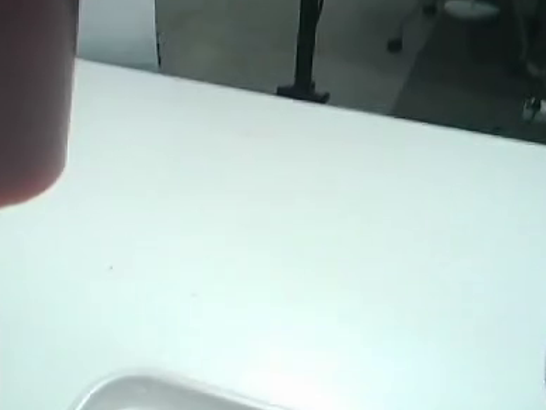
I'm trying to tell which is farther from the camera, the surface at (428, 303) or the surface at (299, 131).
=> The surface at (299, 131)
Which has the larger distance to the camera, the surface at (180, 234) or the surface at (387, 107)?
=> The surface at (387, 107)
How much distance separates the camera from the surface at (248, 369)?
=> 0.37 meters
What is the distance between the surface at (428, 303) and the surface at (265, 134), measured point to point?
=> 0.22 meters
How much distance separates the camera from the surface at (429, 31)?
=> 2.53 meters
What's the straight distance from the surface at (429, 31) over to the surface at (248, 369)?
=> 2.36 meters
